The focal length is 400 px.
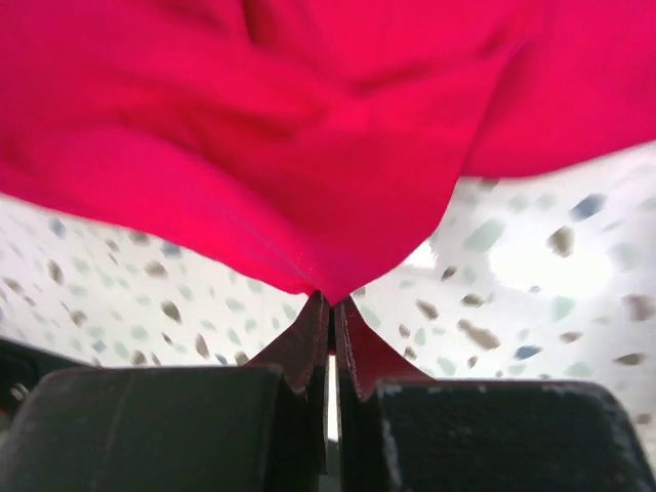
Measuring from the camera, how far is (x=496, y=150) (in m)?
0.24

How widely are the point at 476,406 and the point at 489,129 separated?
0.23 metres

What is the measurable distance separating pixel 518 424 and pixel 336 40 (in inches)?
10.00

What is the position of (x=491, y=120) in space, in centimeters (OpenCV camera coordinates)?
(9.0, -7.7, 23.3)

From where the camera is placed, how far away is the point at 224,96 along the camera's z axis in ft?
0.85

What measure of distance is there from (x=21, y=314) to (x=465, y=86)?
18.04 inches

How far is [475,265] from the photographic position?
0.27 m

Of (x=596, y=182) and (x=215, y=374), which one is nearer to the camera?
(x=215, y=374)

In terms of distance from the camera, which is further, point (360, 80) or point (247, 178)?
point (247, 178)

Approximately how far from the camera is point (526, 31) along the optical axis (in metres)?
0.22

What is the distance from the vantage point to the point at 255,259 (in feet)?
0.92

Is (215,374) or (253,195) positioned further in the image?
(253,195)

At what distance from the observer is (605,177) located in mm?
237

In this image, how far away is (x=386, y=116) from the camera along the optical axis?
241 mm

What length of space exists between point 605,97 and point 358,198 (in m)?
0.15

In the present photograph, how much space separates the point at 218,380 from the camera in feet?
0.11

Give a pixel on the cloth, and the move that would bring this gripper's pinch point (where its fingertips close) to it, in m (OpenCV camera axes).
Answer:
(308, 134), offset (-0.016, -0.092, 0.106)

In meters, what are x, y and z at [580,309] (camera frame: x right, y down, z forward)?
(0.158, 0.037, 0.259)
